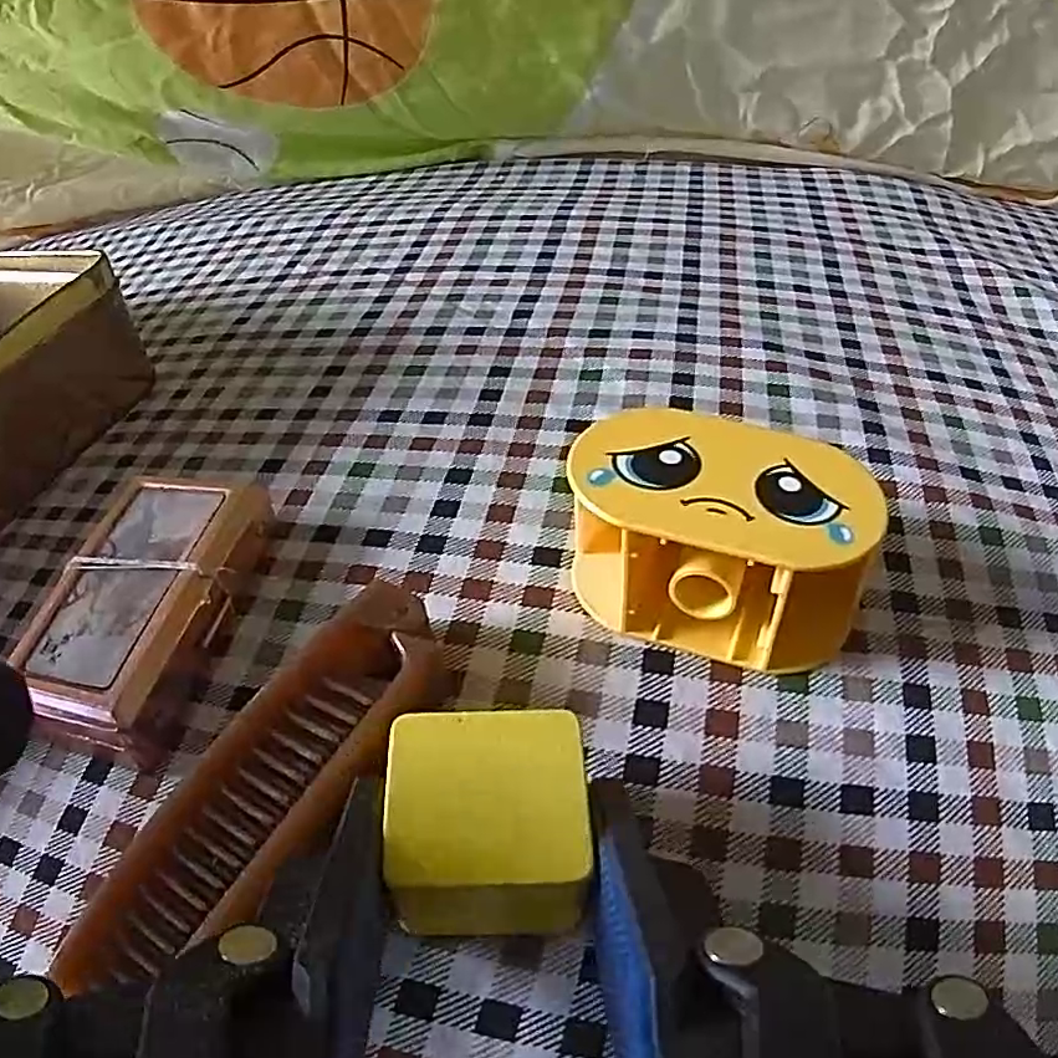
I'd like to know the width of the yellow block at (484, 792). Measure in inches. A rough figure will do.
1 in
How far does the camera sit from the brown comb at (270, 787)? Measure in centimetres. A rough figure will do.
13 cm
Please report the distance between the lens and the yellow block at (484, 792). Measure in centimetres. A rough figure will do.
11 cm
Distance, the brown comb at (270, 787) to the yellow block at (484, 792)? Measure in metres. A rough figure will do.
0.04 m
